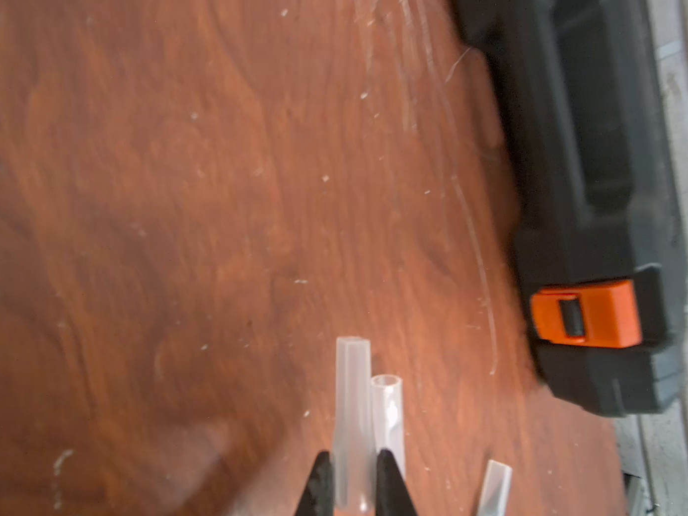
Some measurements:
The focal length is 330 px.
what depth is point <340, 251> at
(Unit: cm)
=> 13.4 cm.
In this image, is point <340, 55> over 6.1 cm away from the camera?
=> Yes.
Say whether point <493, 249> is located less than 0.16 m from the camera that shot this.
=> No.
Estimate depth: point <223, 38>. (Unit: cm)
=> 11.3 cm.
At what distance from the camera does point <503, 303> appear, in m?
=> 0.218 m.
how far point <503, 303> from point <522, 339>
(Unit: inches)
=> 1.3 in.
